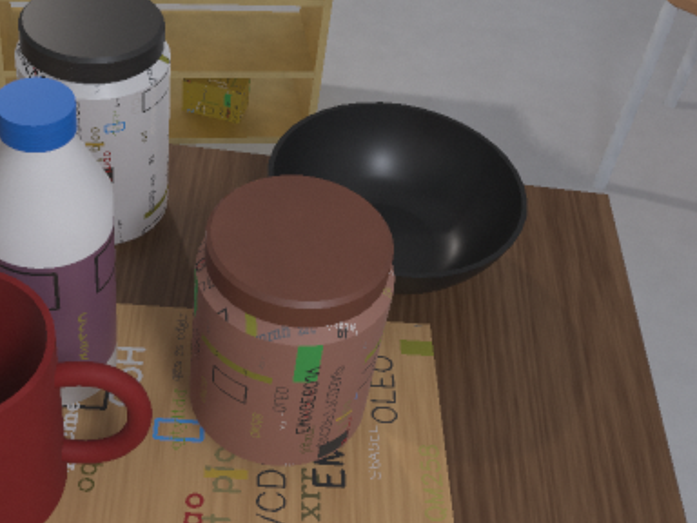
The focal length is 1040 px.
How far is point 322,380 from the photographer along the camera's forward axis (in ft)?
1.39

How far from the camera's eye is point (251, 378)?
0.42 meters

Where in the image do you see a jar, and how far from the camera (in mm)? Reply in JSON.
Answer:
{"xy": [109, 86], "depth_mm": 480}

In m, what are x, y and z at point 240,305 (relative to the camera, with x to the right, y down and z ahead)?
(-0.042, 0.017, 0.404)

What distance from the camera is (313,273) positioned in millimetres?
406

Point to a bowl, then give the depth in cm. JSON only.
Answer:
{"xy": [414, 186], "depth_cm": 60.8}

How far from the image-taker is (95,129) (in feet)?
1.61

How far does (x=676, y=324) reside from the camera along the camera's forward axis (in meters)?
1.89

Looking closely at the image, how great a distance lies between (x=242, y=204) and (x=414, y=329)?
0.488ft

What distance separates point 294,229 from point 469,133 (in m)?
0.20

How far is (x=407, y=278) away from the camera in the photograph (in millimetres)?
506

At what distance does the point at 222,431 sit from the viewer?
459mm

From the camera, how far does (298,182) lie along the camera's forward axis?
44.2 cm

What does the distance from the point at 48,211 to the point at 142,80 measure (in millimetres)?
114

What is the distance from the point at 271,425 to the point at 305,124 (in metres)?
0.20

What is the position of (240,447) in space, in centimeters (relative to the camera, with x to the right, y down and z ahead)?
(-4.8, 8.2, 45.9)
